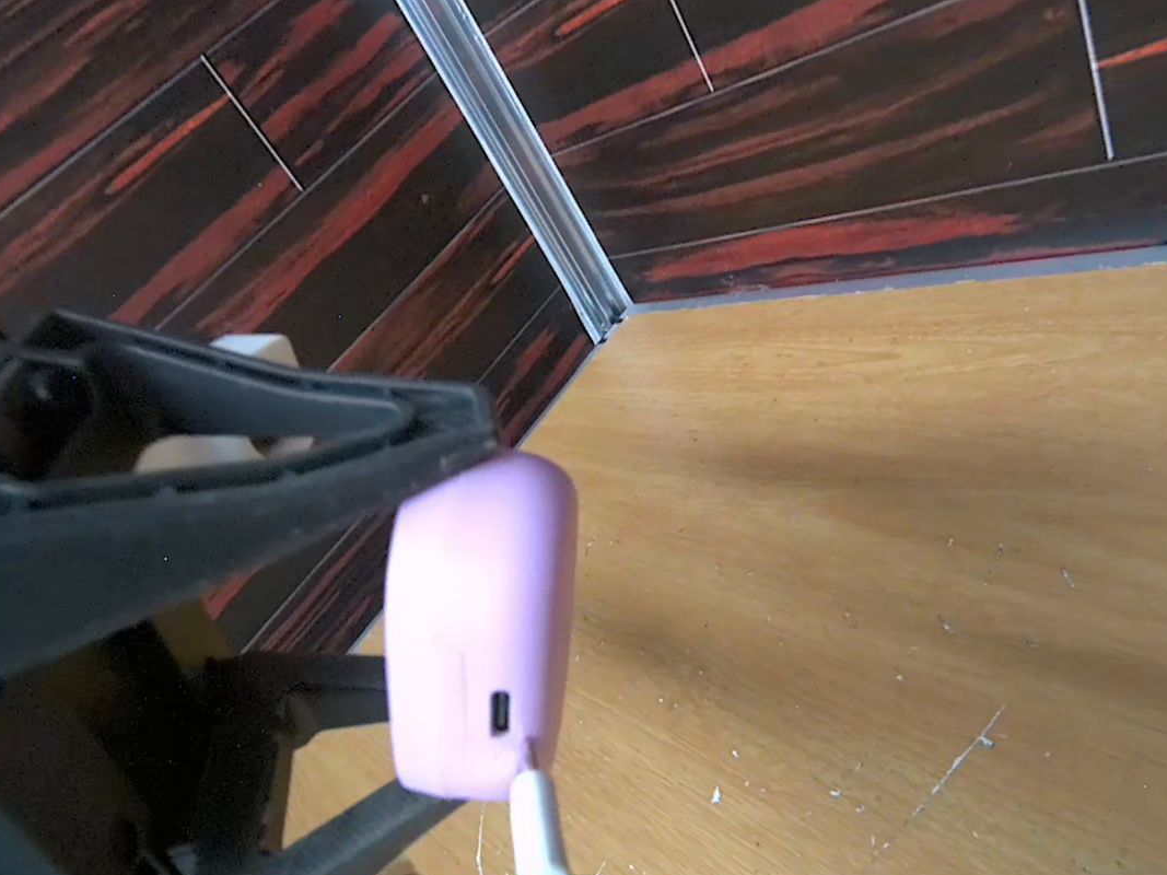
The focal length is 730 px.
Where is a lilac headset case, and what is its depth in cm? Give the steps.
Location: (481, 545)
Edges: (466, 799), (486, 462)
Apparent size = sqrt((486 - 466)^2 + (799 - 462)^2) = 338 px
Actual size ≈ 4.8 cm
Distance = focal length * actual size / apparent size = 730 * 4.8 / 338 = 10.4 cm
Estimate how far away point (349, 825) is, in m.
0.135
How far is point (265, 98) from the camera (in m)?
0.585
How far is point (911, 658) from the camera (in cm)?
33.3
